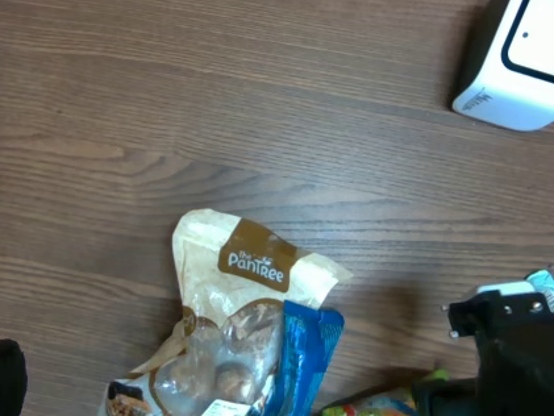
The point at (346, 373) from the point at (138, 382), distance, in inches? 7.7
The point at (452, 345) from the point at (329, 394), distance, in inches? 5.0
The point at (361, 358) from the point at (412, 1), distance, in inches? 14.2
